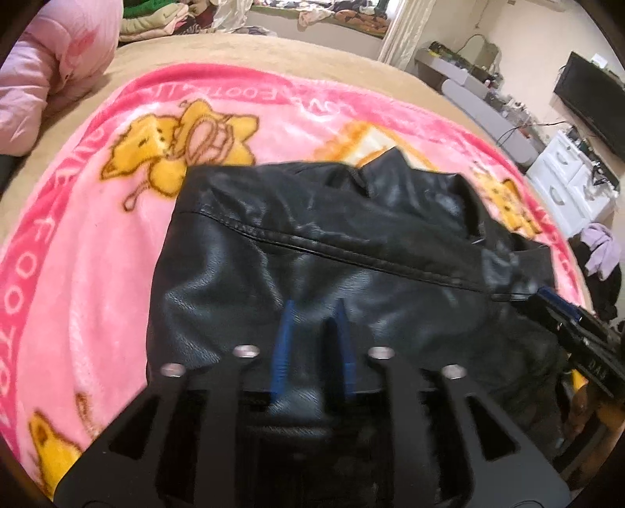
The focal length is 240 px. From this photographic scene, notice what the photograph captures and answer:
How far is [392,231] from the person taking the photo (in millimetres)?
155

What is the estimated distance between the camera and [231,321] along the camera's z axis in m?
0.103

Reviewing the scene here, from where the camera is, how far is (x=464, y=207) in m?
0.260

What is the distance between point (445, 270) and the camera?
15.6 cm

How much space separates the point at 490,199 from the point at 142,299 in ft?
1.611

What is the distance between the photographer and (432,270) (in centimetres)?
15.2

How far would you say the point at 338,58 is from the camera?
0.813 m

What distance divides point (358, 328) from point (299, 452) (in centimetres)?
6.3

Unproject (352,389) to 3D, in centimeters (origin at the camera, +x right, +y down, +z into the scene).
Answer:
(1.2, 4.1, 6.1)

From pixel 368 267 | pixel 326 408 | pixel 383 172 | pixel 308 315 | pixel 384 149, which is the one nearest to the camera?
pixel 326 408

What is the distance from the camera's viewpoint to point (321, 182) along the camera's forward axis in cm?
19.6

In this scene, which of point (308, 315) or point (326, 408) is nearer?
point (326, 408)

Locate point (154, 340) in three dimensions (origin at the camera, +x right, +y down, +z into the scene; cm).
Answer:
(-7.3, 4.2, 8.8)

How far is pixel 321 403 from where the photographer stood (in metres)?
0.090

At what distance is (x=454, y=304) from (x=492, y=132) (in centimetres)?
182.2

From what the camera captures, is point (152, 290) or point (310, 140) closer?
point (152, 290)

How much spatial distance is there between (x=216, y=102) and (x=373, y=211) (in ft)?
0.994

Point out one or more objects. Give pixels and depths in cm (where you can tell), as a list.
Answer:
- black jacket (313,250): 13.5 cm
- pink blanket (98,242)
